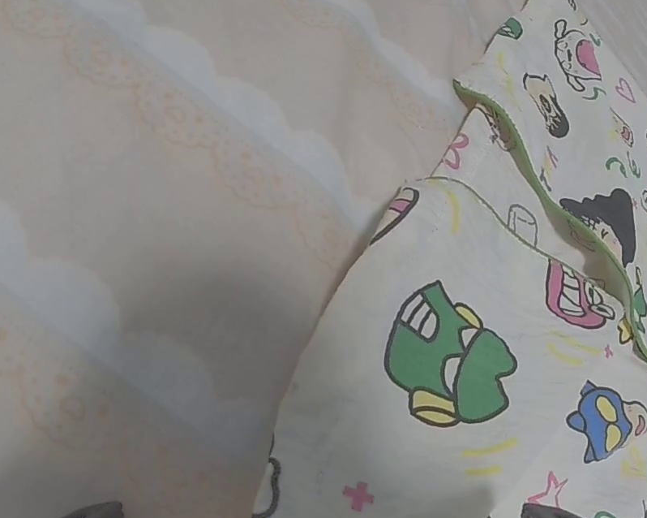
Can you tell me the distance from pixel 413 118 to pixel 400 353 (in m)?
0.093

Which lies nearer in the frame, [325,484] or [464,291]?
[325,484]

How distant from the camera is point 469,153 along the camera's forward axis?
16.5 centimetres

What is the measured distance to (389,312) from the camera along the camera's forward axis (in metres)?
0.124

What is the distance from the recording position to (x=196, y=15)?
0.435 ft

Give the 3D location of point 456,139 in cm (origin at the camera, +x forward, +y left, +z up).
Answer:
(16.7, -5.4, 5.0)

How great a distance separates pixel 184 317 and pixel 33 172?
5.5 centimetres

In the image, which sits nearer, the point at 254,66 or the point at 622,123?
the point at 254,66

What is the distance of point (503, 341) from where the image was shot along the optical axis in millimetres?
142

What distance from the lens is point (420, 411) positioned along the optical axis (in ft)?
0.387

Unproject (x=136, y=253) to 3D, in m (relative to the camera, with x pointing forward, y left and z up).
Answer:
(0.101, 0.047, 0.002)

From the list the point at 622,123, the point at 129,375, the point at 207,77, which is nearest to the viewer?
the point at 129,375

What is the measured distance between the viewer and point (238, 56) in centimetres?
13.5

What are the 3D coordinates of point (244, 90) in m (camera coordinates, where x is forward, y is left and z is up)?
(0.131, 0.025, 0.054)

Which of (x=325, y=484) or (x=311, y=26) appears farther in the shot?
(x=311, y=26)

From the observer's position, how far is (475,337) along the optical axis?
0.137m

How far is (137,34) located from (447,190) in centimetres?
11.6

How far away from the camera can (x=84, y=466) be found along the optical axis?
81mm

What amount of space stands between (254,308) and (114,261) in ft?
0.125

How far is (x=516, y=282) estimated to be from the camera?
6.09 inches

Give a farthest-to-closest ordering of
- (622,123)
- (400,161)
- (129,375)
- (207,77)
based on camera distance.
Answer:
(622,123), (400,161), (207,77), (129,375)

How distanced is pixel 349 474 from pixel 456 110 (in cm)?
15.1

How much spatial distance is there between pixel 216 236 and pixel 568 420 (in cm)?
15.5
